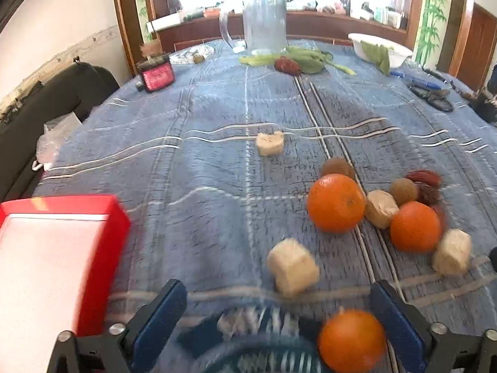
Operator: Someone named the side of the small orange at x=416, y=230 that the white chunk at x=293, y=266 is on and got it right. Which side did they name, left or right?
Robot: Left.
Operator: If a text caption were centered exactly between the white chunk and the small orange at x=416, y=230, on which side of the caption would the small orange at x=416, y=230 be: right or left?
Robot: Right.
